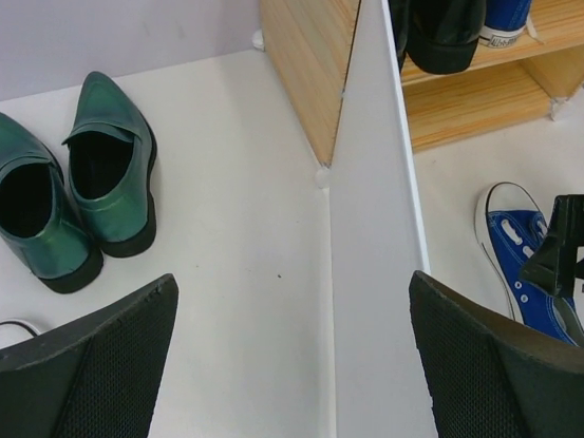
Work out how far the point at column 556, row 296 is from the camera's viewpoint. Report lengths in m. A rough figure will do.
0.40m
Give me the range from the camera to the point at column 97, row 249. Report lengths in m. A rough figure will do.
0.50m
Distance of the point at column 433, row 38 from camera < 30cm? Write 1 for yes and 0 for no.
0
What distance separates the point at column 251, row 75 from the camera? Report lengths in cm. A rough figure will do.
69cm
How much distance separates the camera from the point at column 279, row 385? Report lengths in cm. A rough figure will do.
45cm
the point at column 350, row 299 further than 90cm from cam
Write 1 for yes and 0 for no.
0
